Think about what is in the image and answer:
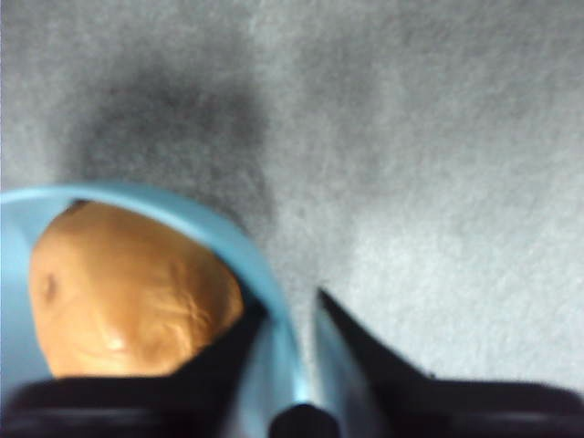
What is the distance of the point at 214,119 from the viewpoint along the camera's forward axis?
0.148m

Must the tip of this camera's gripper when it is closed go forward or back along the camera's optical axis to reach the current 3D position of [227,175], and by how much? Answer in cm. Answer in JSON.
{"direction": "forward", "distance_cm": 2.1}

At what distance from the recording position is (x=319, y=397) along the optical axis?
0.605ft

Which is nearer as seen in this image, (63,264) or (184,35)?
(63,264)

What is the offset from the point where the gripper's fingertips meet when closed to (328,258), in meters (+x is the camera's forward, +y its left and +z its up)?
(0.028, -0.012, 0.010)

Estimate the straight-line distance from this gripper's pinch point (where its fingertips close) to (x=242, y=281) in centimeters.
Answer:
2.5

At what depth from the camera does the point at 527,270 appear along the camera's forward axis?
0.154 metres

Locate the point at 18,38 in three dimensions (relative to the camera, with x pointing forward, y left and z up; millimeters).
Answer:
(146, 100, 64)

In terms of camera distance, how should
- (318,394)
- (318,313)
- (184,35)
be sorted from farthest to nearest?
(318,394), (184,35), (318,313)

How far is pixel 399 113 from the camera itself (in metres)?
0.141

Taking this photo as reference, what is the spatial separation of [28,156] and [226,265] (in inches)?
3.66

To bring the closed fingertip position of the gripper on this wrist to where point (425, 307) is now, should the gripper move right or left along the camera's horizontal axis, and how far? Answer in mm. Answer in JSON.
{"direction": "right", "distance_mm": 50}

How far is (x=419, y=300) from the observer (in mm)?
164

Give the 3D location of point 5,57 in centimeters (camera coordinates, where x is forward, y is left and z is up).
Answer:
(14.9, 10.7, 5.8)

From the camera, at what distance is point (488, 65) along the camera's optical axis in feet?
0.436

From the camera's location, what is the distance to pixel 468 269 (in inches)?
6.17

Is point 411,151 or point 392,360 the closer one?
point 392,360

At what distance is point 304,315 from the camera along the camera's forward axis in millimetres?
172

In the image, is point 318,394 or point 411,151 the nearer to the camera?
point 411,151

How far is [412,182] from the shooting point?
0.148 metres

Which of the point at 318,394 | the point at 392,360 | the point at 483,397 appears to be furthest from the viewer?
the point at 318,394

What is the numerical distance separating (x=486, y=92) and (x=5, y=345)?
0.191m

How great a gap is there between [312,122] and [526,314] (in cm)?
11.1

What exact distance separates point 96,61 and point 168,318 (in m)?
0.096

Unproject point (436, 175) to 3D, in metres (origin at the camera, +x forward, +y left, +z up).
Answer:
(0.146, -0.049, 0.015)

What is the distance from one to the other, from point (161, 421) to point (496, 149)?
0.132 metres

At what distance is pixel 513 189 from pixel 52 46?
0.170 metres
